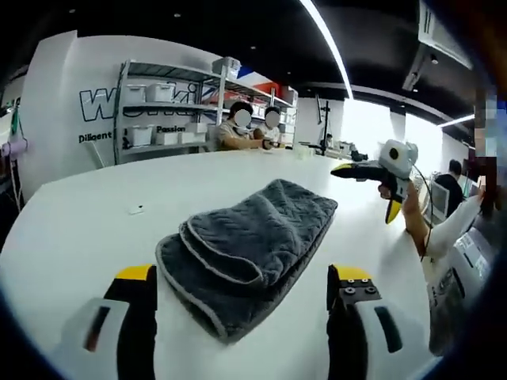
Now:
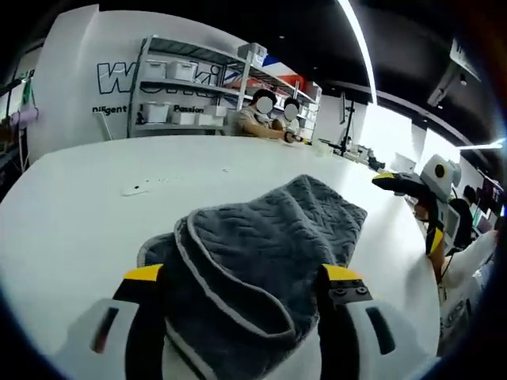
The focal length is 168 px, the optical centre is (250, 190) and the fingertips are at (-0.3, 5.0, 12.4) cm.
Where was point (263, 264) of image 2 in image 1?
[244, 245]
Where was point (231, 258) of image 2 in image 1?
[221, 244]
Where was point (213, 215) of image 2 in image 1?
[205, 218]
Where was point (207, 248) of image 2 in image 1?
[204, 239]
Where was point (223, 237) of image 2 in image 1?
[214, 232]
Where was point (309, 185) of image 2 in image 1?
[282, 187]
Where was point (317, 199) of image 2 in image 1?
[289, 197]
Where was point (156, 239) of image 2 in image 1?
[167, 238]
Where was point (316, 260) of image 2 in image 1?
[280, 240]
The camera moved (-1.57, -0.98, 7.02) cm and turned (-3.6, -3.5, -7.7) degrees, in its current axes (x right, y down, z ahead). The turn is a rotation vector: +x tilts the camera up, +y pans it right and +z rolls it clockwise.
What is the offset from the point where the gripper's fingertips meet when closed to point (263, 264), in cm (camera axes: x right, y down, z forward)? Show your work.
In image 1: (244, 245)
Lens distortion: too large to triangulate
Depth by eye ≈ 14.0 cm
Right of the camera ≈ 1.2 cm
Down from the camera ≈ 6.5 cm
Offset = (right, down, depth) − fingertips = (1.2, 6.5, 14.0) − (-0.3, 5.0, 12.4) = (1.5, 1.5, 1.6) cm
Between the fingers? no
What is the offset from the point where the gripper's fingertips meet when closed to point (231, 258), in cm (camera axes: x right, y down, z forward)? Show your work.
In image 1: (221, 244)
Lens distortion: too large to triangulate
Depth by eye ≈ 13.8 cm
Right of the camera ≈ -1.6 cm
Down from the camera ≈ 5.9 cm
Offset = (right, down, depth) − fingertips = (-1.6, 5.9, 13.8) − (-0.3, 5.0, 12.4) = (-1.3, 0.9, 1.4) cm
Between the fingers? maybe
